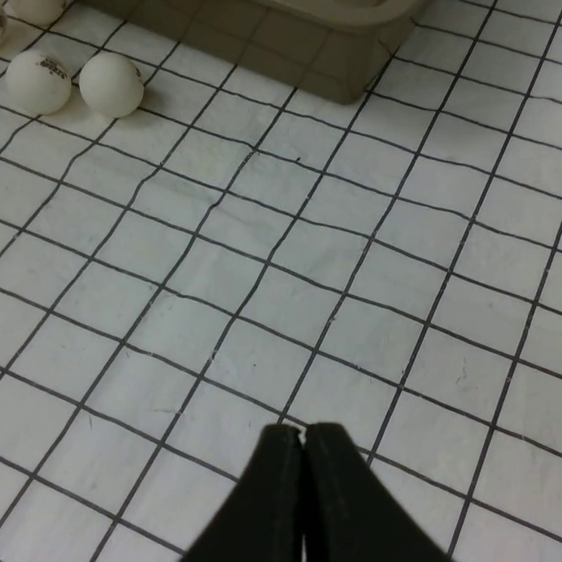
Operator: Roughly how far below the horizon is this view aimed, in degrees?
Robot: 56
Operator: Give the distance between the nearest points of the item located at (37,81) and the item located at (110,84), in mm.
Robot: 10
